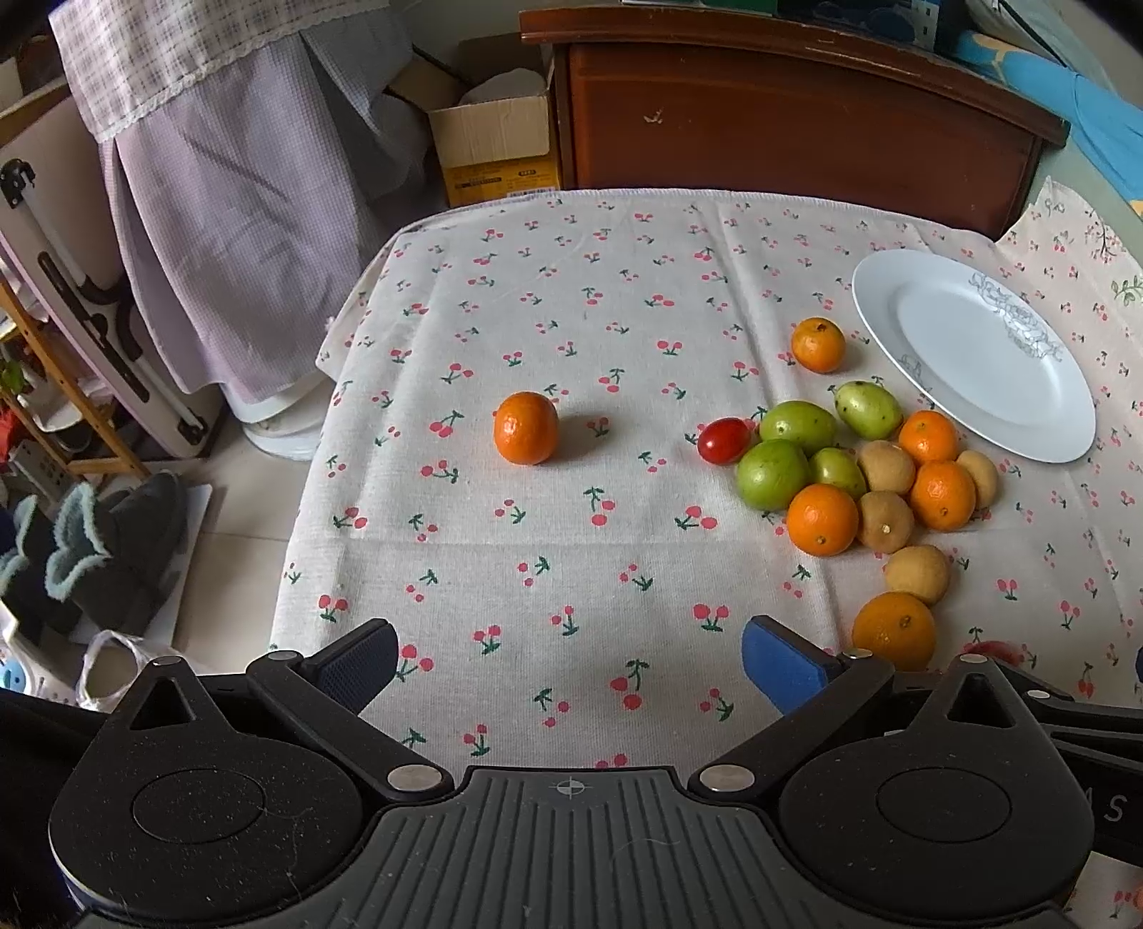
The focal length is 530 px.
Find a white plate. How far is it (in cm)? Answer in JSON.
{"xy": [958, 334], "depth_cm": 28.2}
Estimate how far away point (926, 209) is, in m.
0.36
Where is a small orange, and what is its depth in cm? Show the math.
Position in the image: (526, 430)
Opposite edges: (526, 391), (526, 464)
Apparent size = 464 − 391 = 73 px
True size ≈ 3.2 cm
Distance from the camera = focal length × true size ÷ apparent size = 530 × 3.2 ÷ 73 = 23.2 cm
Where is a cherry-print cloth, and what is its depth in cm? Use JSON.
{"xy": [569, 604], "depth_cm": 20.3}
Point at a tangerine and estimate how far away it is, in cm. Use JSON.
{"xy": [815, 343], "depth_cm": 25.6}
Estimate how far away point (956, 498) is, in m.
0.19
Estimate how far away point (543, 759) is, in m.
0.17
